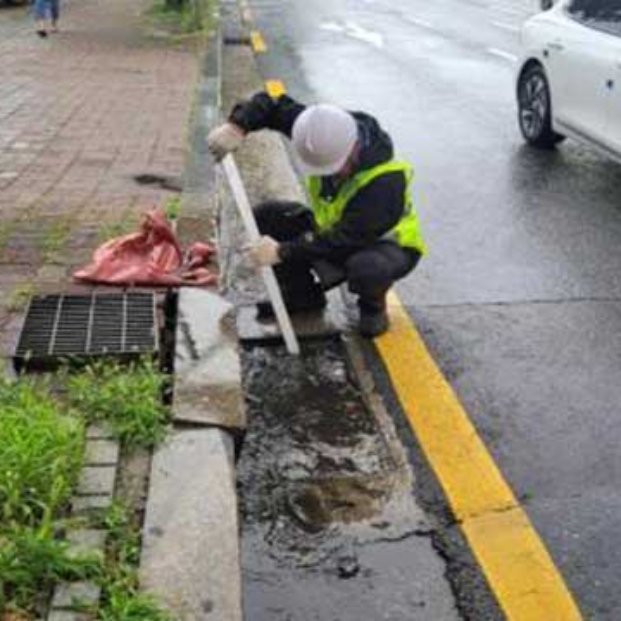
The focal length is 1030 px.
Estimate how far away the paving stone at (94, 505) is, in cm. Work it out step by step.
Edge pixels: (70, 504), (111, 503)
True span ≈ 11.9 cm
Apparent span = √((111 − 70)² + (504 − 503)²) = 41 px
Distance from the camera = focal length × true span / apparent span = 1030 × 11.9 / 41 = 299.0 cm
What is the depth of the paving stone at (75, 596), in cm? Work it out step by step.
Edge pixels: (52, 597), (100, 595)
True span ≈ 12.1 cm
Apparent span = √((100 − 52)² + (597 − 595)²) = 48 px
Distance from the camera = focal length × true span / apparent span = 1030 × 12.1 / 48 = 259.6 cm
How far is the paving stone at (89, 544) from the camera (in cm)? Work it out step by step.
Edge pixels: (66, 537), (106, 537)
True span ≈ 11.1 cm
Apparent span = 106 − 66 = 40 px
Distance from the camera = focal length × true span / apparent span = 1030 × 11.1 / 40 = 285.8 cm
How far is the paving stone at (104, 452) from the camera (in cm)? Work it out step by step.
Edge pixels: (84, 452), (119, 452)
True span ≈ 11.1 cm
Apparent span = 119 − 84 = 35 px
Distance from the camera = focal length × true span / apparent span = 1030 × 11.1 / 35 = 326.7 cm
